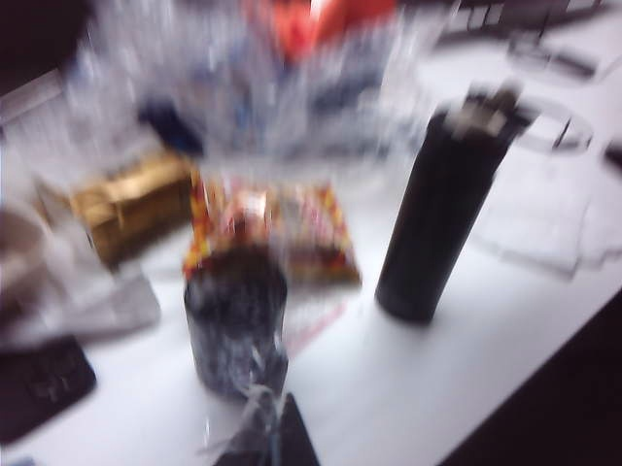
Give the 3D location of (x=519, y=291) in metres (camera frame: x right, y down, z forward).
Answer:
(0.224, 0.065, 0.496)

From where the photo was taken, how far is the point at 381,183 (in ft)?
2.024

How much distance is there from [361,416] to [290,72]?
378 mm

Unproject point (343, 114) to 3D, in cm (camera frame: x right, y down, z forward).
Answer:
(3.2, -16.1, 58.9)

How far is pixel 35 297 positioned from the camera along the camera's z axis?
1.313ft

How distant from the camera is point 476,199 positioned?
34.5 centimetres

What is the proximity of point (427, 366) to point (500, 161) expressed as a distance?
0.654 ft

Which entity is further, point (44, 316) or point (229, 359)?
point (44, 316)

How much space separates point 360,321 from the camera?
44.0 cm

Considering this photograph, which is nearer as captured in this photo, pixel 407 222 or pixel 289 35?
pixel 407 222

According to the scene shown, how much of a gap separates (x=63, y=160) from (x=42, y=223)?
0.295 feet

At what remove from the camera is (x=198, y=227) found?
439 millimetres

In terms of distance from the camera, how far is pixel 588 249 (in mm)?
558

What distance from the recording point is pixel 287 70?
0.517 metres

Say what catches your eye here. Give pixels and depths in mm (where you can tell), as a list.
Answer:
- cup [234,325]
- thermos [437,223]: 359 mm

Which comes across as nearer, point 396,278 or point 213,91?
point 396,278

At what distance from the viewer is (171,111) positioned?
0.530 m

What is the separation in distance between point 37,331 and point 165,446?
0.481 feet
